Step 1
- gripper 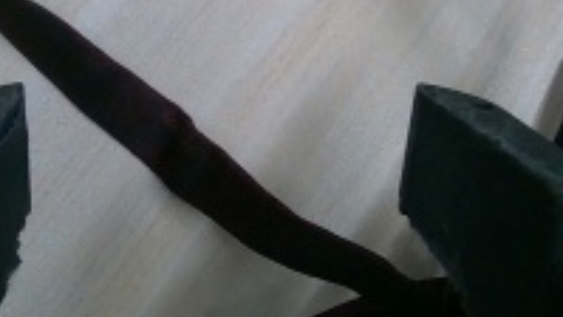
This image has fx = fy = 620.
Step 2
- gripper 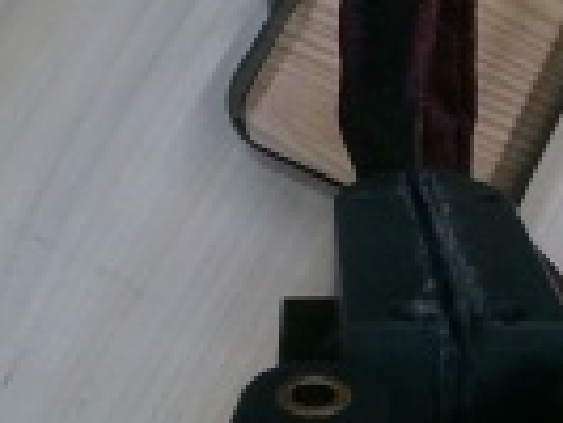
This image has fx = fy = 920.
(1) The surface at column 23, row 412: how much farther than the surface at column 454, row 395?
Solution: 0.228 meters
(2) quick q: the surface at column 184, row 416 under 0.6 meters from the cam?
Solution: yes
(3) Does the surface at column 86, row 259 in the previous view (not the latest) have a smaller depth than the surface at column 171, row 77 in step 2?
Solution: yes
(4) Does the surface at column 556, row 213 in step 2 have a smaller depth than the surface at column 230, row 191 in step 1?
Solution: no
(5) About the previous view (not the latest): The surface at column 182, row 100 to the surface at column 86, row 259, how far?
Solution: 0.041 meters
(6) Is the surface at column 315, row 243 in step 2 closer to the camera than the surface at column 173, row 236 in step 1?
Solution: no
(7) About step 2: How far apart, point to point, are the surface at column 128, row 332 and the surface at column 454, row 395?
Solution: 0.241 meters
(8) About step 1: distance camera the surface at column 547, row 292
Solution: 0.077 meters
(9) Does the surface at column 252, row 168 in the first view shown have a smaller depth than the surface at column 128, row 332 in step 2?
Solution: yes
